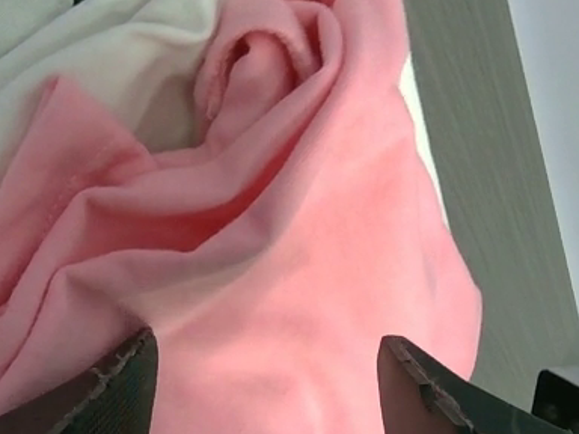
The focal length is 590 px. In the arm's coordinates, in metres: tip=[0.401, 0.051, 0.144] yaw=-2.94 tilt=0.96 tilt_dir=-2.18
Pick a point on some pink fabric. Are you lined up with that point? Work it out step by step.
Pink fabric: pixel (281, 243)
Going straight down, the gripper lands at: (236, 327)
Error right in the picture ≈ 0.007 m
Error up in the picture ≈ 0.023 m
Picture right, in the arm's axes = (cos(yaw), sin(yaw)) = (cos(-2.94), sin(-2.94)) = (-0.980, -0.200)
Picture up, in the arm's axes = (-sin(yaw), cos(yaw)) = (0.200, -0.980)
Move = error right × picture right + error up × picture up = 0.007 × (-0.980, -0.200) + 0.023 × (0.200, -0.980) = (-0.002, -0.024) m
Goal = tip + move = (0.401, 0.051) + (-0.002, -0.024) = (0.399, 0.027) m
Length of the move = √((-0.002)² + (-0.024)²) = 0.024 m
Lined up (within 0.02 m)? 0.024 ≥ 0.02, so no
